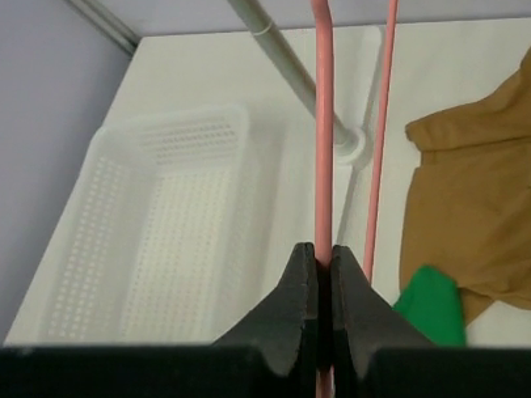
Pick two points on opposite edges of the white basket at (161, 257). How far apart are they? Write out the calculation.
Actual size ~ 24.6 cm
Edges: (71, 224), (253, 224)
Size in pixels = 253 - 71 = 182 px
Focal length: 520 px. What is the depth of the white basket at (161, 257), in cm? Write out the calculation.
Distance = focal length * actual size / size in pixels = 520 * 24.6 / 182 = 70.3 cm
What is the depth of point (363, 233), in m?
0.620
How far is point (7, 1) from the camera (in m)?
0.773
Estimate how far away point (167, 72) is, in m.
0.889
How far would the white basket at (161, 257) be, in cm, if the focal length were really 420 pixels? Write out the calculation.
Distance = focal length * actual size / size in pixels = 420 * 24.6 / 182 = 56.8 cm
